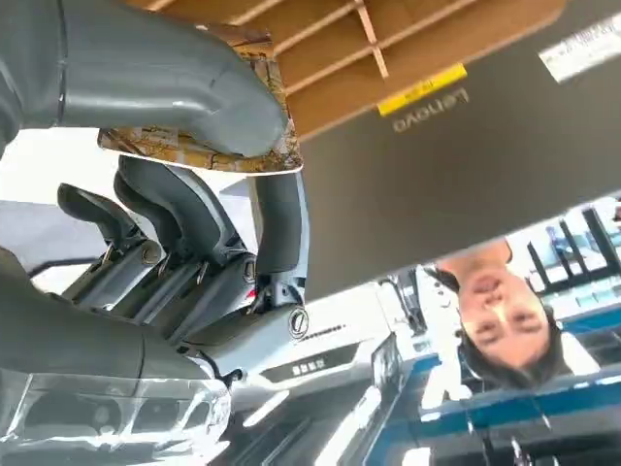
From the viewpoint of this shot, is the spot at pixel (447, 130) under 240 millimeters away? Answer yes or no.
No.
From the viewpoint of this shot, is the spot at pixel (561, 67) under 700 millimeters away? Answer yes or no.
Yes.
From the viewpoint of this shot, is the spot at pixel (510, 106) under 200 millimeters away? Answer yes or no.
No.
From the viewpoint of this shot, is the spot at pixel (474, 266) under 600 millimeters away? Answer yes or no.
No.
